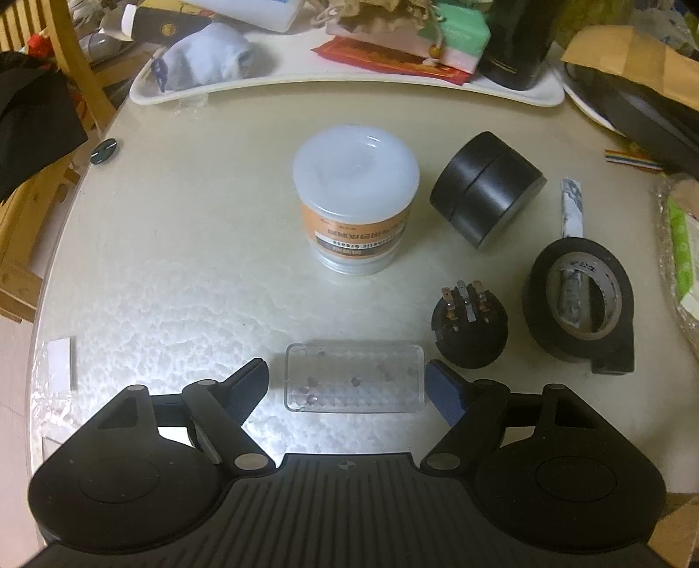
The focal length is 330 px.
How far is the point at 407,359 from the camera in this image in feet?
0.530

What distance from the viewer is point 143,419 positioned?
0.228 ft

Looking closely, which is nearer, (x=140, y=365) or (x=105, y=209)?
(x=140, y=365)

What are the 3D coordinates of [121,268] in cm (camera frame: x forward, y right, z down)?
(17.9, -15.1, -1.5)

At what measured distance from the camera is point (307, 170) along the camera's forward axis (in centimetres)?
12.9

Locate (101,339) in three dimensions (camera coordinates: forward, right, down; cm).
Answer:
(16.4, -15.8, 3.1)

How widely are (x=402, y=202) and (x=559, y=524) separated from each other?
0.118m

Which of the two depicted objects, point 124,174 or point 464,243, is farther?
point 124,174

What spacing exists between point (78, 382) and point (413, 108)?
0.312 meters

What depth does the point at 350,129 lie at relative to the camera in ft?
0.443

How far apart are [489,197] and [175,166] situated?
0.210 meters

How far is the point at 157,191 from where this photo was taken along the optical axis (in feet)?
0.647

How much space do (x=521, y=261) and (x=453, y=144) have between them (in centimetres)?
9.6

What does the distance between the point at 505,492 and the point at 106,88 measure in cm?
83.4

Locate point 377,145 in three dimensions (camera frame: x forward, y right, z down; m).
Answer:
(0.132, 0.013, -0.064)

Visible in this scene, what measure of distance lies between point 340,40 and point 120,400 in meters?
0.312

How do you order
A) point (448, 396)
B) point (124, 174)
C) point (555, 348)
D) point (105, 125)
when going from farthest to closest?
point (105, 125)
point (124, 174)
point (555, 348)
point (448, 396)

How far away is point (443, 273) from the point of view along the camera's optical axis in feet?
0.580

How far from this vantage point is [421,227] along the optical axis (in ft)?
0.607

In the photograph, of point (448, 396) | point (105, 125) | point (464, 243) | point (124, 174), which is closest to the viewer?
point (448, 396)

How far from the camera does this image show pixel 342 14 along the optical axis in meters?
0.167

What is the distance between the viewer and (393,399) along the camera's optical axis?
0.156 m

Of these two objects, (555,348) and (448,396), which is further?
(555,348)
